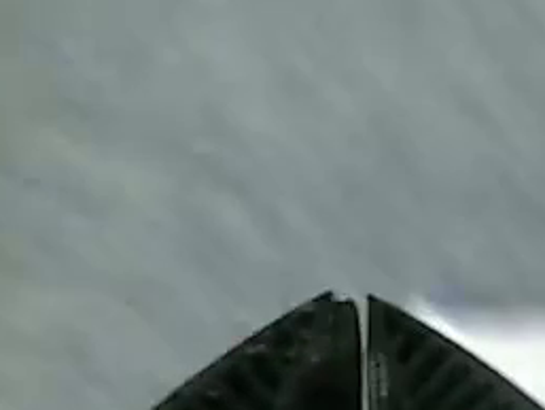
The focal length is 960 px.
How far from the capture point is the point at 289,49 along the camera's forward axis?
0.404 meters

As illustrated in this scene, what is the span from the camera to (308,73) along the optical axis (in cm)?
39.9

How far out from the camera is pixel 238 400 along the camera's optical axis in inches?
4.23

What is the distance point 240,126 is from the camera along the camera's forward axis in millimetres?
391

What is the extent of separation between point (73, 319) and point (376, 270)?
0.112 metres

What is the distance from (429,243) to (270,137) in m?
0.078

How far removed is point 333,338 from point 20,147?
295mm

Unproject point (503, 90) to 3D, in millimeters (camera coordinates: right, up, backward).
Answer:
(95, 48, -391)

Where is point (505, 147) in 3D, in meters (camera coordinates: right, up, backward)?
(0.093, 0.023, -0.379)

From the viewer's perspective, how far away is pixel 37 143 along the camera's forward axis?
1.285ft

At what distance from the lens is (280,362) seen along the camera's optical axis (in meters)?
0.113

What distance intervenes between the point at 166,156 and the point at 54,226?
50 mm

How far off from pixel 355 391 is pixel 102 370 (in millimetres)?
245

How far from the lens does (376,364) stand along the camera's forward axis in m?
0.116

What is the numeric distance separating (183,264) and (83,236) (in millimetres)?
39

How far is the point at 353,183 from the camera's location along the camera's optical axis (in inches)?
14.89

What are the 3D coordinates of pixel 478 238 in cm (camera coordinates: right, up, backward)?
(7.9, -1.3, -36.4)

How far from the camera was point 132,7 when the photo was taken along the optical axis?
416mm
